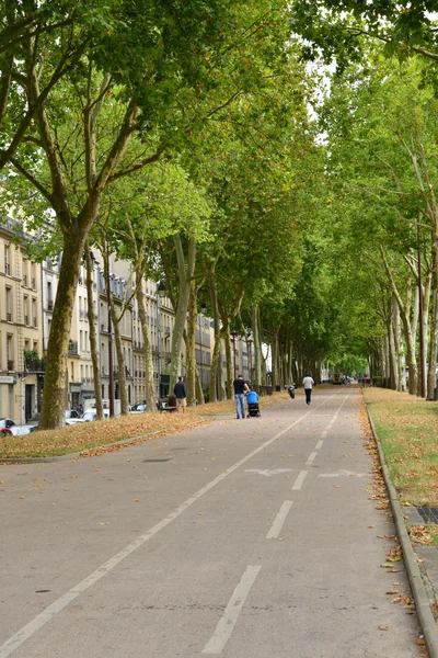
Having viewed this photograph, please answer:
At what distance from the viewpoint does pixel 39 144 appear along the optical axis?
24.1 metres

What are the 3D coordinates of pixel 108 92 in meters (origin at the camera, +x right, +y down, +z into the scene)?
(-3.19, -6.83, 25.22)

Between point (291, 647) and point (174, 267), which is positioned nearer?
point (291, 647)

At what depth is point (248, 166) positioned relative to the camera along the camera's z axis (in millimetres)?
26375

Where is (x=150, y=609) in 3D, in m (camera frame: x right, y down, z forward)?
(-0.51, 2.07, 6.44)

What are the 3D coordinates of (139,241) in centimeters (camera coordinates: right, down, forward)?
(-421, -462, 4622)

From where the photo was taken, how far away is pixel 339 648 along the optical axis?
5.44 metres

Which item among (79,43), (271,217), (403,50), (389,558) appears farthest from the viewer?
(271,217)

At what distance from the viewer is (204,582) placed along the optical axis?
7.26 metres

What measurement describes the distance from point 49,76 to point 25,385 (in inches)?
1481

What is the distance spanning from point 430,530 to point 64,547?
3.76 m

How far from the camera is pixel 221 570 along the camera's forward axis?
771 cm

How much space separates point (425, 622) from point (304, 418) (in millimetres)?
28155

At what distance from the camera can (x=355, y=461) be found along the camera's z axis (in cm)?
1689

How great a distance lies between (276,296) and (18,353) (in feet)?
62.4

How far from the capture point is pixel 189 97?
2012 centimetres

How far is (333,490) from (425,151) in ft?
83.8

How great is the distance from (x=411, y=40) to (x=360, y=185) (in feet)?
77.1

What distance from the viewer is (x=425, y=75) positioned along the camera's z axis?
65.3ft

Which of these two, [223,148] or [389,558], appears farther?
[223,148]

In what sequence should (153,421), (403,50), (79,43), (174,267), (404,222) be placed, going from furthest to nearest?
(174,267), (404,222), (153,421), (79,43), (403,50)

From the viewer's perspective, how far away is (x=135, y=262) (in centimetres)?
4172

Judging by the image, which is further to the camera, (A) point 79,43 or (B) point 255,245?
(B) point 255,245
